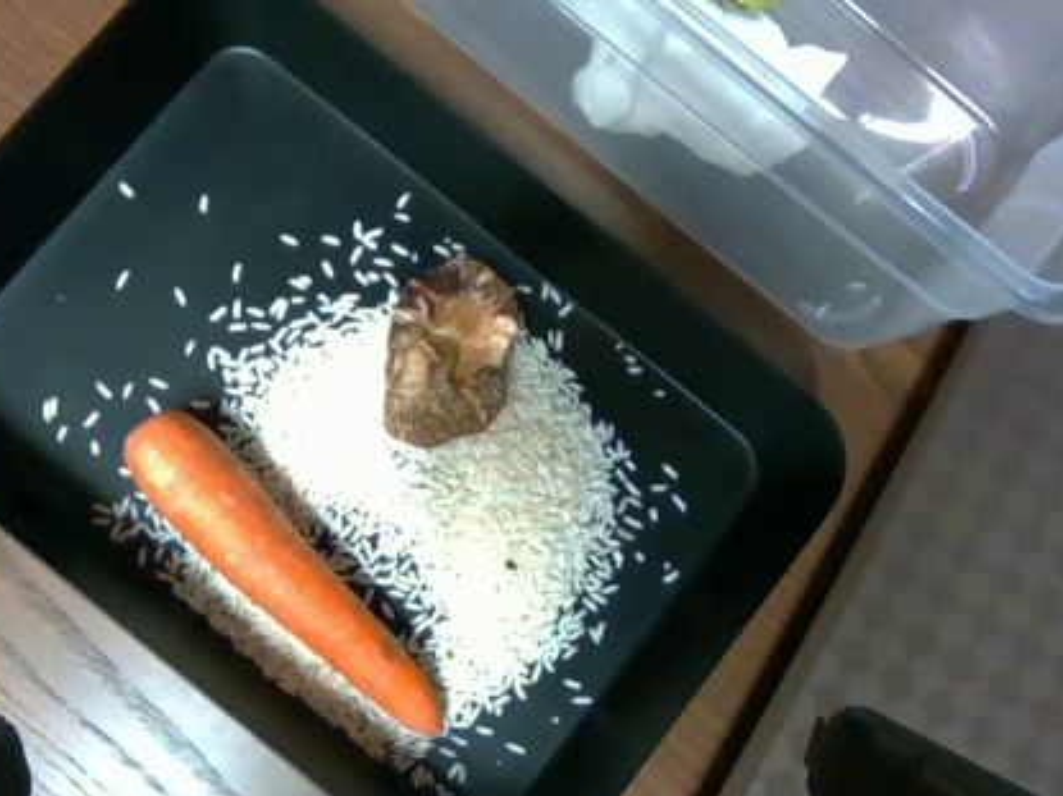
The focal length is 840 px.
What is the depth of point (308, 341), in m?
0.288
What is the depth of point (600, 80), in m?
0.266
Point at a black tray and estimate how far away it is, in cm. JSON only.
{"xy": [224, 101], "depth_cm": 29.6}
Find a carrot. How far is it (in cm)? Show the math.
Pixel: (195, 482)
Edges: (139, 426), (442, 728)
Apparent span = √((442 − 139)² + (728 − 426)²) = 428 px
Actual span ≈ 13.5 cm
Distance from the camera = focal length × actual span / apparent span = 840 × 13.5 / 428 = 26.5 cm
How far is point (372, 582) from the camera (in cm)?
28.3
